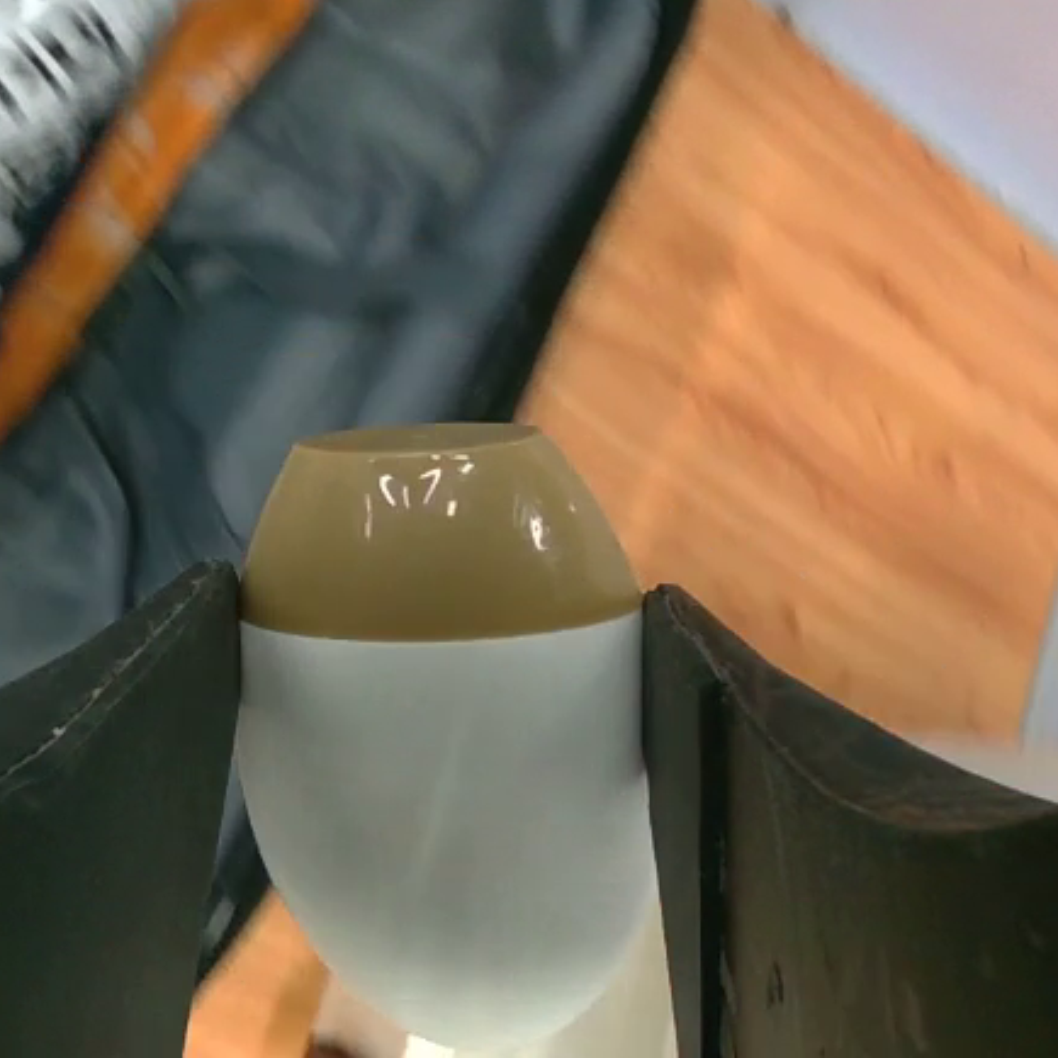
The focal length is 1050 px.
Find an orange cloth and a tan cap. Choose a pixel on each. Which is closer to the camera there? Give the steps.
Orange cloth: pixel (246, 13), depth ≈ 34.6 cm
Tan cap: pixel (431, 536), depth ≈ 12.4 cm
Depths: 12.4 < 34.6
Closer to the camera: tan cap
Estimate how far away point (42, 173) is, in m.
0.267
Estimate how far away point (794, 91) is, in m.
0.500
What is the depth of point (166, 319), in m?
0.332
